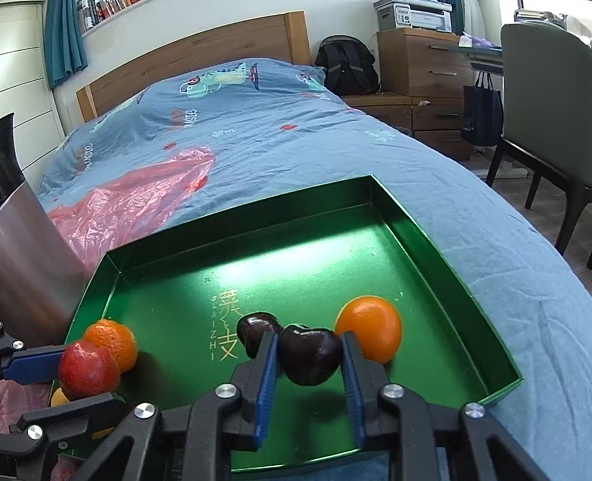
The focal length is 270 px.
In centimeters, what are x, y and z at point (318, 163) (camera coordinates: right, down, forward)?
(3.1, -11.2, 38.4)

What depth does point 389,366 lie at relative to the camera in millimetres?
139

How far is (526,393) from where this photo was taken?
9.2cm

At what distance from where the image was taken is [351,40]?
4.383 feet

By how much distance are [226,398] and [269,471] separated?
0.175 ft

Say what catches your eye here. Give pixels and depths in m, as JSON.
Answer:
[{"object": "dark purple plum", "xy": [311, 353], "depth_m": 0.105}, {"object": "orange mandarin", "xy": [369, 327], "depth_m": 0.129}, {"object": "shallow green metal tray", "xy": [425, 266], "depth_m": 0.178}]

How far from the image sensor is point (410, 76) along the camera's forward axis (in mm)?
1211

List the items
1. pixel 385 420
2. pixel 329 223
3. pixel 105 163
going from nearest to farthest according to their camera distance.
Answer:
pixel 385 420, pixel 329 223, pixel 105 163

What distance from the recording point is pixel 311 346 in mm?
107

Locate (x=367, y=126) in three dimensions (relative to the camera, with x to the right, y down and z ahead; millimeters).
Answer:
(156, -260, 565)

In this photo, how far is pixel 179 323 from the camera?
0.194 metres

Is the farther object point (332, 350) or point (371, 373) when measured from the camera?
point (332, 350)

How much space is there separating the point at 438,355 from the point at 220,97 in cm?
122.2

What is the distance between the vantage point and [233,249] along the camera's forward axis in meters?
0.255

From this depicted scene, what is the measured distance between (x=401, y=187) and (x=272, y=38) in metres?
1.564

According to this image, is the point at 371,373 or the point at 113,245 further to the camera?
the point at 113,245

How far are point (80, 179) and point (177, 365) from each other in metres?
1.067

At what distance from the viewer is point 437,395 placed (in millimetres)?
117
